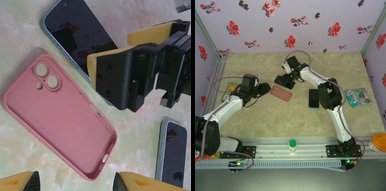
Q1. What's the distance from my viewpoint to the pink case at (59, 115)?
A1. 23.5 cm

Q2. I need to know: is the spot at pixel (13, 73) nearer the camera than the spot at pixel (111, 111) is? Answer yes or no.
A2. yes

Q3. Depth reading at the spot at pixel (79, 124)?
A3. 25.2 cm

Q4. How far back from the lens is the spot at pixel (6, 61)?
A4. 20.1 cm

